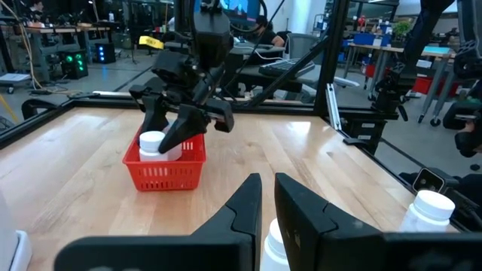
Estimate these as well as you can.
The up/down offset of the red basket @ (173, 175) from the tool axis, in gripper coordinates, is 11.7 centimetres down.
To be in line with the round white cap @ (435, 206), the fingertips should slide 20.6 centimetres right.
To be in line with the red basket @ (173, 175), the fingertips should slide 11.1 centimetres left.
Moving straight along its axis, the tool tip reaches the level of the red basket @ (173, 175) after 21.7 centimetres.
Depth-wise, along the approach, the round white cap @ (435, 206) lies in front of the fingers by 13.3 centimetres.
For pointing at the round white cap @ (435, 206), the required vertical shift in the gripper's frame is down.
